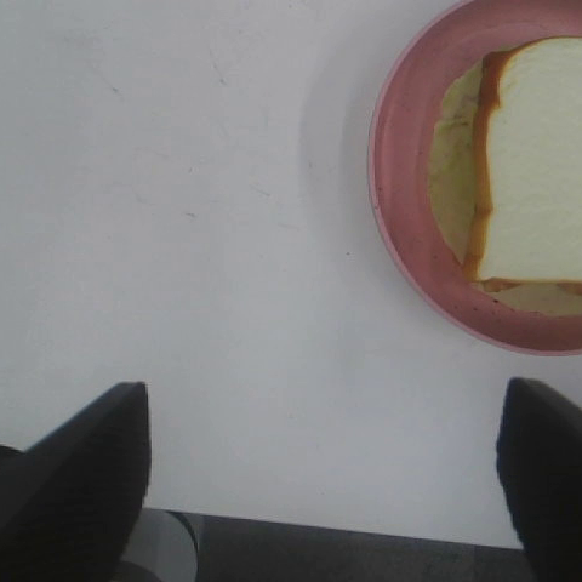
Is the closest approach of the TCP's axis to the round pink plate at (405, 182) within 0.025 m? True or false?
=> false
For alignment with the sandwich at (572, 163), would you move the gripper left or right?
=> right
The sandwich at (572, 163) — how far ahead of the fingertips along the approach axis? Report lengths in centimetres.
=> about 22.3 cm
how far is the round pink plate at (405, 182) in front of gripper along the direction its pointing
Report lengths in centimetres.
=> about 24.7 cm
